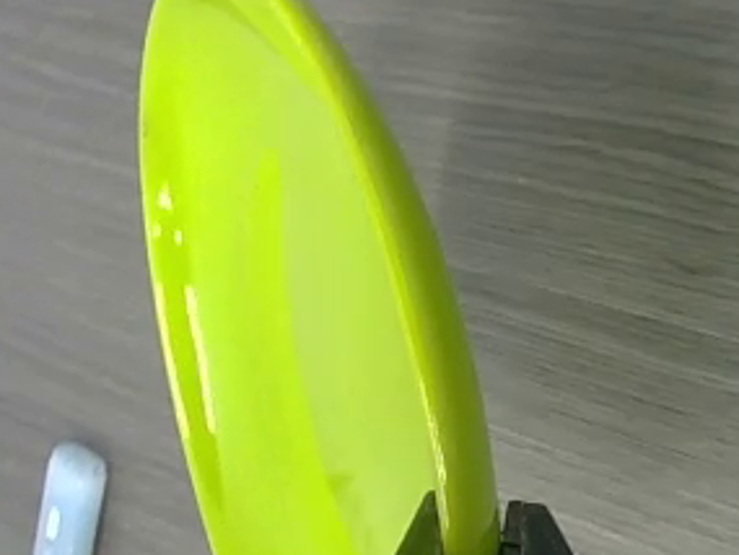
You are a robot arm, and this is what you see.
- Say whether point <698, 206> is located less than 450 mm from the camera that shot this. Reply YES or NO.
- YES
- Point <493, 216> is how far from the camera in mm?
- About 276 mm
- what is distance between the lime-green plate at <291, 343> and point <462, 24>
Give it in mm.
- About 106 mm
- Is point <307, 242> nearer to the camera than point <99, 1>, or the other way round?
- Point <307, 242>
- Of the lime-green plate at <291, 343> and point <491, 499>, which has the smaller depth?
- Point <491, 499>
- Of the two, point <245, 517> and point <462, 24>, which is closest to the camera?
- Point <245, 517>
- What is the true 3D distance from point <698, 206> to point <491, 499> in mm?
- About 145 mm
